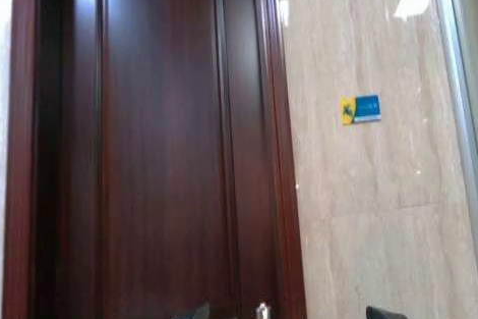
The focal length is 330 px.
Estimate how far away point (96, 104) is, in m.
1.100
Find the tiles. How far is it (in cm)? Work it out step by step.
Pixel: (412, 3)
Edge pixels: (299, 213), (464, 188)
Apparent size = √((464 − 299)² + (213 − 188)²) = 167 px
Actual size ≈ 48.6 cm
Depth = focal length × actual size ÷ apparent size = 330 × 48.6 ÷ 167 = 96.0 cm
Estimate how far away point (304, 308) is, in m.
0.901
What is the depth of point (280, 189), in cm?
95.3
